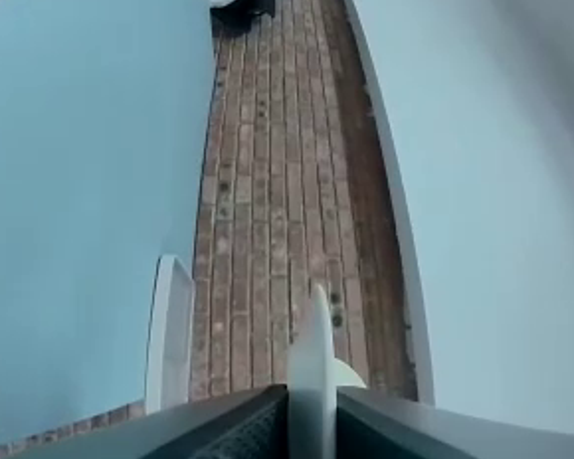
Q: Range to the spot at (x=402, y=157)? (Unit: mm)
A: Around 995 mm
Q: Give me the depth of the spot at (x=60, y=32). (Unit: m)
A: Around 0.215 m
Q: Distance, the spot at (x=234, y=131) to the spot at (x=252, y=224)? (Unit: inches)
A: Around 15.5 in
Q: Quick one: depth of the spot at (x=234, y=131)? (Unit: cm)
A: Around 111.4 cm
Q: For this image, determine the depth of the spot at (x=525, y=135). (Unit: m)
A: Around 1.166 m
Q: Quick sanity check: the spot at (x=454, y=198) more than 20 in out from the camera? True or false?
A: True
